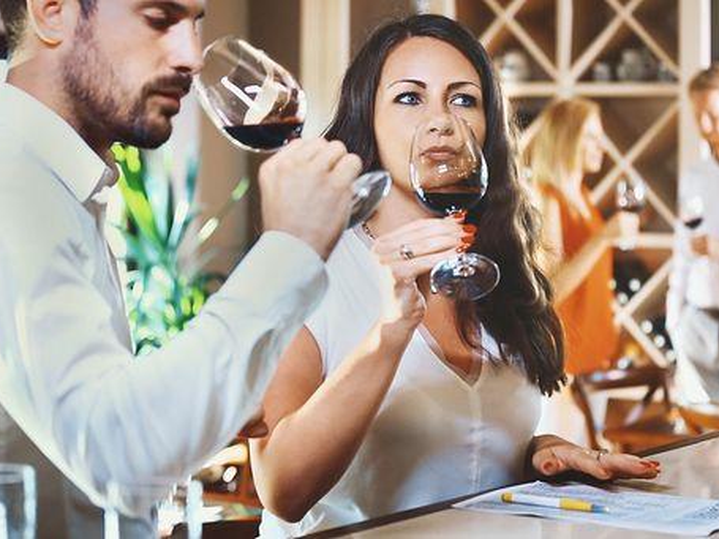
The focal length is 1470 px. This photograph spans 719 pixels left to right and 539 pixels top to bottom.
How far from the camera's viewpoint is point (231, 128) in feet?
4.84

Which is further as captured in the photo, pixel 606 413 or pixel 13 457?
pixel 606 413

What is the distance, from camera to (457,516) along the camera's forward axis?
1536mm

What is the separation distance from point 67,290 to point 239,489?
92 cm

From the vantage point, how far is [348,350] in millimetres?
1787

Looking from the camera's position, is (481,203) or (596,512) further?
(481,203)

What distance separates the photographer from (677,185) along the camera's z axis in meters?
4.70

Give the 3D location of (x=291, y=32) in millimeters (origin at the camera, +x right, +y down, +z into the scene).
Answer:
(-210, -734, 4554)

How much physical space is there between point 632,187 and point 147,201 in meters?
1.79

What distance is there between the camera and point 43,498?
4.42 ft

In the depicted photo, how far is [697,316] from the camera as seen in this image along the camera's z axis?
4346 mm

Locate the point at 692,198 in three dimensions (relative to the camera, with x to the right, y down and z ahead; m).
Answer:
(0.93, -0.20, 4.07)

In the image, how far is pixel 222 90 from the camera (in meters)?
1.48

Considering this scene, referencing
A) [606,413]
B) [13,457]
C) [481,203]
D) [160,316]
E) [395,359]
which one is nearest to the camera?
[13,457]

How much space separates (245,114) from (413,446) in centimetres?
55

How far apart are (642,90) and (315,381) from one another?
3.14m

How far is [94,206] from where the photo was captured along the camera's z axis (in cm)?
137

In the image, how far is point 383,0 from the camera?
14.1 ft

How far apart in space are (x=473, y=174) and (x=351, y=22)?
3045mm

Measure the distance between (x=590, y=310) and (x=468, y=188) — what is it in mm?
2477

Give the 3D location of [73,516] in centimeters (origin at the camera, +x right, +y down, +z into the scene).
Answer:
(-26, 23, 135)

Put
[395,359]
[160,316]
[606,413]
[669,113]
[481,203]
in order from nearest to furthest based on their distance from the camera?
[395,359] < [481,203] < [160,316] < [606,413] < [669,113]

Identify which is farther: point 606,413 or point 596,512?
point 606,413
